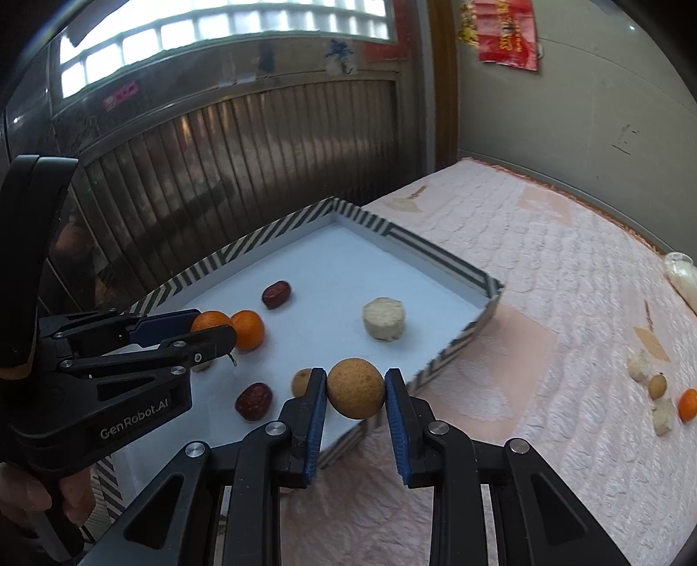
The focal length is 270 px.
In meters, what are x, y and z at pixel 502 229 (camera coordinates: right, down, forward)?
(0.199, -0.103, 0.299)

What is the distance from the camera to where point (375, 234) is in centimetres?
27.4

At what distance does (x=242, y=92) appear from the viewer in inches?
10.21

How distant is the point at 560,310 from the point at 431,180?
32.3cm

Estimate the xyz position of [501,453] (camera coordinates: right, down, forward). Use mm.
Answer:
(48, 45, 66)

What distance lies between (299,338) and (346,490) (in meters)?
0.119

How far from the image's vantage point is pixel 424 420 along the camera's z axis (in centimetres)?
8.3

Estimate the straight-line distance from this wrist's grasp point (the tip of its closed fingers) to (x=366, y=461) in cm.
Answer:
5.7

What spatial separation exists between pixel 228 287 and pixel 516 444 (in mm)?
274

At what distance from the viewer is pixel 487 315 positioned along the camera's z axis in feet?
0.594

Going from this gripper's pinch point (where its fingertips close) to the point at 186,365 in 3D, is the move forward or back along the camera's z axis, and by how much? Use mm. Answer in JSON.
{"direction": "back", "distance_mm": 23}

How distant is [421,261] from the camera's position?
242 mm

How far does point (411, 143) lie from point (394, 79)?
0.184 meters

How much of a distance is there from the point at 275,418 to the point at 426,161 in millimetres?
722

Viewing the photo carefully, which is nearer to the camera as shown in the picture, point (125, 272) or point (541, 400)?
point (541, 400)

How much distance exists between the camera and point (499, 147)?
1.813 feet

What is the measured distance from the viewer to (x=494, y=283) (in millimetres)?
185

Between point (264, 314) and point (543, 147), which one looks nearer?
point (264, 314)

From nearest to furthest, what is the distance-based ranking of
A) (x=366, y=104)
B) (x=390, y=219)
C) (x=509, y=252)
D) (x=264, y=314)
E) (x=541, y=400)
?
(x=541, y=400) < (x=264, y=314) < (x=509, y=252) < (x=390, y=219) < (x=366, y=104)

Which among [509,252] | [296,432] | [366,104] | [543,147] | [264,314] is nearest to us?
[296,432]

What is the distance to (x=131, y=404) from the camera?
0.063 m

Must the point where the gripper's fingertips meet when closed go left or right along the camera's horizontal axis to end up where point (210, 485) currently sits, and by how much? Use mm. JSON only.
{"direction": "left", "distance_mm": 43}

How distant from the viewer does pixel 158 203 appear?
270 mm

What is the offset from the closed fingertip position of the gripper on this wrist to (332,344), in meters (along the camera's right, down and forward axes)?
(-0.014, -0.010, 0.073)

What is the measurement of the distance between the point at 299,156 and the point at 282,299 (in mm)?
300

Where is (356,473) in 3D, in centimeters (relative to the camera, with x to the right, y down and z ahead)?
(0.4, 9.7, 13.7)
